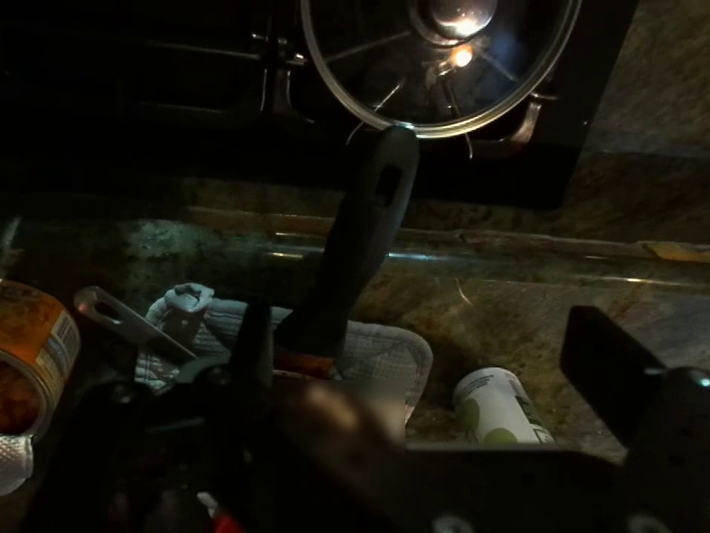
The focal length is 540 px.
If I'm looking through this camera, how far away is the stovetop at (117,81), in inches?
15.5 in.

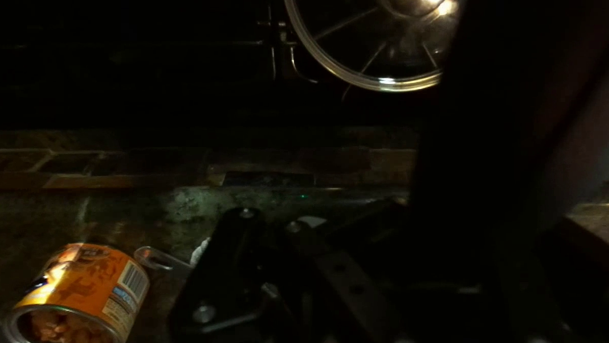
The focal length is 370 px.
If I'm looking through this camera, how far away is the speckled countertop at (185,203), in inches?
11.8 in.

